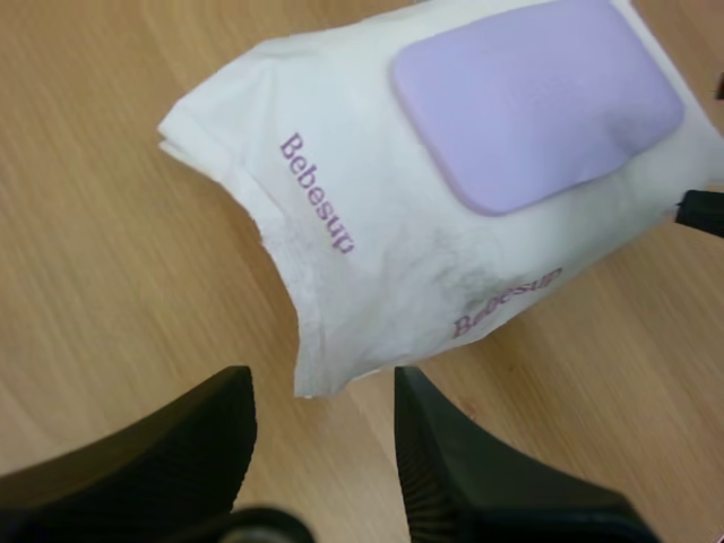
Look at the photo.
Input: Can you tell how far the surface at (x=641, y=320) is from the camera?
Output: About 23.6 cm
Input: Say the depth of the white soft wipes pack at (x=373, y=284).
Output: About 14.1 cm
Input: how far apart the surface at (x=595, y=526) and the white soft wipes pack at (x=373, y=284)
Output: About 9.9 cm
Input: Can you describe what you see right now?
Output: I see a soft white Bebesup pack with a pale purple lid lying on a wood-grain surface, with my dark gripper fingers at the edge of the view.
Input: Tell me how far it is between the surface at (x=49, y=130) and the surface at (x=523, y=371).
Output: About 23.4 cm
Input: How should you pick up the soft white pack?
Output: Grip it gently, without squeezing hard.
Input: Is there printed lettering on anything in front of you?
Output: Yes, there is.
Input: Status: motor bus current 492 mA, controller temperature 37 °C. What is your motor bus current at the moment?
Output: My motor bus current is 492 mA.
